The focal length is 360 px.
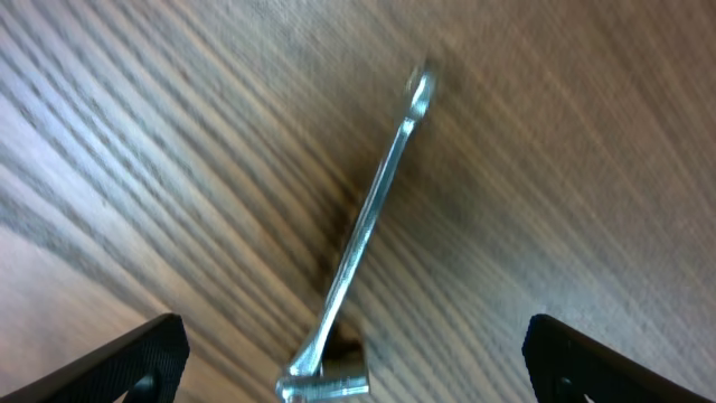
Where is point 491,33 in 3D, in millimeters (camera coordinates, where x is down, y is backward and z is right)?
(-51, -109, 40)

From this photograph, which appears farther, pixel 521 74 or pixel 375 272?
pixel 375 272

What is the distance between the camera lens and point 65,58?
10.6cm

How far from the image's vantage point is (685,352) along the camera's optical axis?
0.153 meters

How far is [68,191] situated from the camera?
0.119 meters

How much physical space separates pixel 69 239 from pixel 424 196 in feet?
0.404

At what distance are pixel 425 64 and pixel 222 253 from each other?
0.305 ft

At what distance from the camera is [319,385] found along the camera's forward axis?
0.431 ft

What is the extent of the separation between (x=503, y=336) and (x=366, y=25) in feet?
0.416

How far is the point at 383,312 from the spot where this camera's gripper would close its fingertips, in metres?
0.046

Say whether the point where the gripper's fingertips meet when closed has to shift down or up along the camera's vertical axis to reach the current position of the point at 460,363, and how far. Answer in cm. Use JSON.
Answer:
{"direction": "down", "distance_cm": 3.3}

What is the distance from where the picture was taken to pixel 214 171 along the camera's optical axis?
119 mm

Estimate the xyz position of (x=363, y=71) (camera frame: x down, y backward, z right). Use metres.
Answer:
(-0.040, -0.111, 0.001)

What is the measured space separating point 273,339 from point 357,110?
0.305 feet

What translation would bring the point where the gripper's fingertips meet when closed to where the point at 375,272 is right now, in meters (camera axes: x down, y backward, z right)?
(-0.008, -0.038, 0.007)

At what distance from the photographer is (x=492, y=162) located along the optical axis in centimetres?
12.2

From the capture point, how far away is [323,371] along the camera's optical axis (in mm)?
133

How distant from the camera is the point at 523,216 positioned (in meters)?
0.129

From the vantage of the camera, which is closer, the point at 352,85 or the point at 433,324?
the point at 352,85

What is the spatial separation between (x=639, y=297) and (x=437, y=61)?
12.3cm

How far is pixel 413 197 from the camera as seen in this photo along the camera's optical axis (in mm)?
125

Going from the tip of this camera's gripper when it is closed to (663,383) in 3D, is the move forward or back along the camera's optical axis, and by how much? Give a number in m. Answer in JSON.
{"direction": "back", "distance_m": 0.035}

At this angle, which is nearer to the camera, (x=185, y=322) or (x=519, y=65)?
(x=519, y=65)

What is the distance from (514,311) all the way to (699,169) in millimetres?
82

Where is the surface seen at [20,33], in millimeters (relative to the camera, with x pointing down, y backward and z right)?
(-49, -103, -97)
